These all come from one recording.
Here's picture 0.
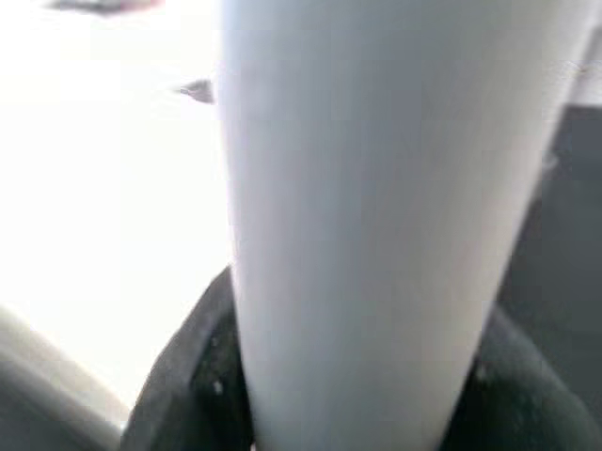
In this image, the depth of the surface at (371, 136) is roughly 4.3 cm.
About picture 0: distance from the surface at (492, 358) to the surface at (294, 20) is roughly 5.4 cm
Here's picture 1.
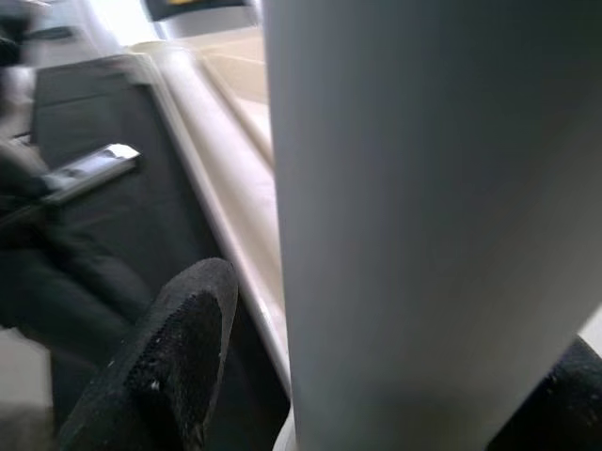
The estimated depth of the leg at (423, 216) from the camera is 4.0 cm.
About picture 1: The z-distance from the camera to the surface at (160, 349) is 6.5 cm.
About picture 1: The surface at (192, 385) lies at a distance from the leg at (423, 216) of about 5.2 cm.
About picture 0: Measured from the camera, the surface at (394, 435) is 5.6 cm away.
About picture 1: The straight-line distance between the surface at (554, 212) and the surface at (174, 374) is 6.0 cm.
